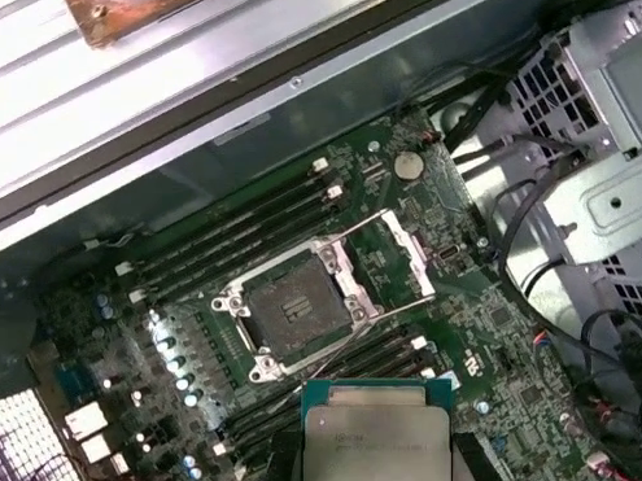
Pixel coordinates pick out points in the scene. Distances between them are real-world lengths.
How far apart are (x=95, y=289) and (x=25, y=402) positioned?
3.26 inches

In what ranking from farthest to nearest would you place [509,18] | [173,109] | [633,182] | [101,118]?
[101,118], [509,18], [633,182], [173,109]

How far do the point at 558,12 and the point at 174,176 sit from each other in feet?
0.782

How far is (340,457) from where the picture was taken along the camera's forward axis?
14.8cm

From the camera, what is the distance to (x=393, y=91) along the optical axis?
31.7cm

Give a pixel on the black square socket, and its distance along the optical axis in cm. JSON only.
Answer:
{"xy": [298, 311], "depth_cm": 35.4}

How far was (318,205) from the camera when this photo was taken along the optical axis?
355mm

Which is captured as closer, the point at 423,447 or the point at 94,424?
the point at 423,447

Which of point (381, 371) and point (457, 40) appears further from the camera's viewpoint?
point (381, 371)

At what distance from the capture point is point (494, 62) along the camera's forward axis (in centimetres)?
36.2

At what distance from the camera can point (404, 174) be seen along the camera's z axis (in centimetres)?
35.3

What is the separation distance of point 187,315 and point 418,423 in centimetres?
24.0

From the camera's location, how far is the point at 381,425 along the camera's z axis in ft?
0.488

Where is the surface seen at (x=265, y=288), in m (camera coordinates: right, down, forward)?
(-0.038, 0.033, 0.354)

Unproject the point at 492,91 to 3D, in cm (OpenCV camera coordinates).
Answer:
(12.3, -10.7, 36.4)

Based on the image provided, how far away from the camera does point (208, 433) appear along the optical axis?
1.156 ft

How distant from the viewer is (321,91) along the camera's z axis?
0.226m

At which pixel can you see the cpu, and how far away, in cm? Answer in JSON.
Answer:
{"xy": [374, 466], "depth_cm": 14.7}

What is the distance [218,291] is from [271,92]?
0.596 ft
